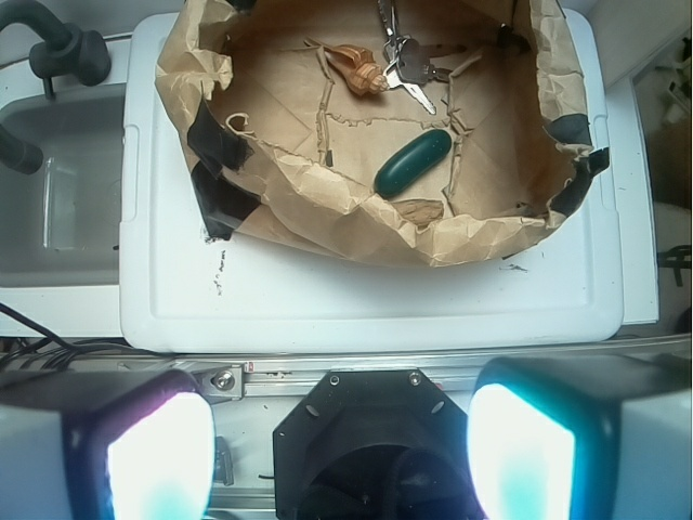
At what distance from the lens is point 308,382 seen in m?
0.28

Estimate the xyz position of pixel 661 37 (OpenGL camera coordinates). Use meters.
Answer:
(0.249, 0.171, -0.226)

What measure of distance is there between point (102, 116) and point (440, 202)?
0.30 m

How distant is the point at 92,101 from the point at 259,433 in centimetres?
32.5

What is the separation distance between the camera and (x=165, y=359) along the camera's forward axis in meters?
0.29

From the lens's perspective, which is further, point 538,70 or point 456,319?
point 456,319

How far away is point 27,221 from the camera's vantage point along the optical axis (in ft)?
0.98

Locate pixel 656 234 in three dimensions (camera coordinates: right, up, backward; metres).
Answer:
(0.286, 0.027, -0.286)

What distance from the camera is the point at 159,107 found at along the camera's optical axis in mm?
301

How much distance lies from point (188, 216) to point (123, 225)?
56 millimetres

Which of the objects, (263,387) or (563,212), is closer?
(563,212)

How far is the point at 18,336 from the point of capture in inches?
11.50

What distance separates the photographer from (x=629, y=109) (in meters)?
0.29

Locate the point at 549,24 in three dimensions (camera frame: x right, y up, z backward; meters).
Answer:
(0.127, 0.139, -0.189)

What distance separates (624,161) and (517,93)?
0.12 meters

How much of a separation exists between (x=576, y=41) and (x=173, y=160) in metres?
0.38

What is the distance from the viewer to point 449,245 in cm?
19.2

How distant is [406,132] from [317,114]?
0.08m

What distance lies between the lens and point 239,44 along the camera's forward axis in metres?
0.30

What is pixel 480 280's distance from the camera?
28.7 cm

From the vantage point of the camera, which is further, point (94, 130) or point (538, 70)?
point (94, 130)
